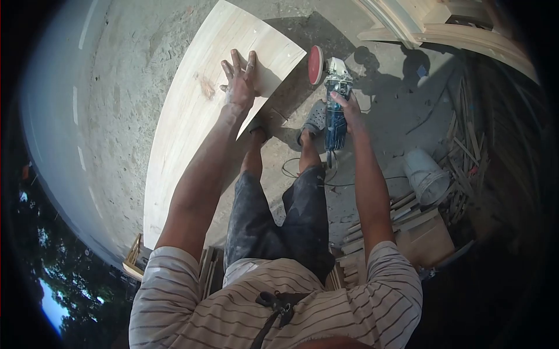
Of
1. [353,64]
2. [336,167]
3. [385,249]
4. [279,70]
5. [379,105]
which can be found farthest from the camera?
[336,167]

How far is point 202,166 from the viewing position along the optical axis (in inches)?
11.40

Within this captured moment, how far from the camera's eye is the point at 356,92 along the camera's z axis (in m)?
0.844

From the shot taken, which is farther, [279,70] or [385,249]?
[279,70]

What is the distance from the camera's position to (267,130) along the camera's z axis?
1.063 metres

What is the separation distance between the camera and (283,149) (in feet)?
3.683

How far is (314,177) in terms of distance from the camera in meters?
0.611

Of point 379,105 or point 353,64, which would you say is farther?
point 379,105

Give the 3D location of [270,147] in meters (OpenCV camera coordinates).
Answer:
(-0.060, -0.152, 1.132)

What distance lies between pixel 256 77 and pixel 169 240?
44.6cm

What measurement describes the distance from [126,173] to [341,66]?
2.075m

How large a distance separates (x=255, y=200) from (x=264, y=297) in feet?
1.529

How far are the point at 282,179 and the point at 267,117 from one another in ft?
1.638

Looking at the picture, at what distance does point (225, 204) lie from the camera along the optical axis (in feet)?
5.026

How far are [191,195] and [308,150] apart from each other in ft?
2.075

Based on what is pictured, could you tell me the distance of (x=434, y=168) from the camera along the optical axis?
87.6 cm

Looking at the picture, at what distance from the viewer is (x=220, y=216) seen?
1.619m

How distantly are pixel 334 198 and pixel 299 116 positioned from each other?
0.820 metres

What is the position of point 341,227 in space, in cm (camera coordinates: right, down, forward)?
(66.9, 60.3, 176.9)

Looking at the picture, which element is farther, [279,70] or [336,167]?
[336,167]

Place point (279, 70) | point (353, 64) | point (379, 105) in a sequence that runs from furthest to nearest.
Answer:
point (379, 105)
point (353, 64)
point (279, 70)

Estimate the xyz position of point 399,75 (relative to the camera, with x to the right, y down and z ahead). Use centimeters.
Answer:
(70.1, -56.4, 75.0)

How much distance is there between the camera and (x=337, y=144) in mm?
479
